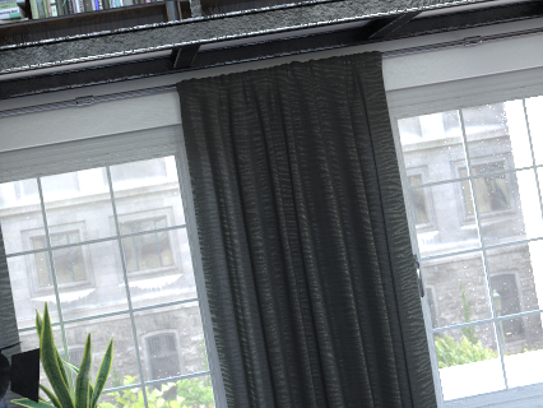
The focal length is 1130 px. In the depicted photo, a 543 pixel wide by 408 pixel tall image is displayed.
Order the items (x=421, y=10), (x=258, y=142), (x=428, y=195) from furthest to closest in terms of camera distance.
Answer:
(x=428, y=195) > (x=258, y=142) > (x=421, y=10)

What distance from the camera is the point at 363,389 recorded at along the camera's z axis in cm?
506

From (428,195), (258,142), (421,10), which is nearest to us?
(421,10)

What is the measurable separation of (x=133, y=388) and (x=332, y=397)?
912 mm

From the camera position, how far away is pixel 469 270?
541cm

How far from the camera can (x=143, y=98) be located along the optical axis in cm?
507

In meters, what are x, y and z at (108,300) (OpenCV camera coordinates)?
(-0.75, 0.44, 5.19)

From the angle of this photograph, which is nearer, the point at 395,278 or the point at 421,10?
the point at 421,10

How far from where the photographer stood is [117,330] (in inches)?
205

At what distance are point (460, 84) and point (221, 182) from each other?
1285mm

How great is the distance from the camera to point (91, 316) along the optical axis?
203 inches

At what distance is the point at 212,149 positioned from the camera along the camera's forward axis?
5.00 m

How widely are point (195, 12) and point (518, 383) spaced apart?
98.1 inches

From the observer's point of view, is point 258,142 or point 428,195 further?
point 428,195

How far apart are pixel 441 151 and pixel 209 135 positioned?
115 centimetres

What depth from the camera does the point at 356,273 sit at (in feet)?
16.7

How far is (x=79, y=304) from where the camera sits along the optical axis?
5176 millimetres

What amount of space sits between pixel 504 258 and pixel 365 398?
0.99 m

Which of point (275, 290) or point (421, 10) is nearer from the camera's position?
point (421, 10)

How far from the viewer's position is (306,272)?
504 cm

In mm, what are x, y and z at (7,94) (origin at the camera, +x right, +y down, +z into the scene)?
(-1158, -477, 4909)

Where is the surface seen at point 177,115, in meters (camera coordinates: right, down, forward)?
(-0.42, -0.40, 5.09)

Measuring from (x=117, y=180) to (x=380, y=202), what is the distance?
1.21m
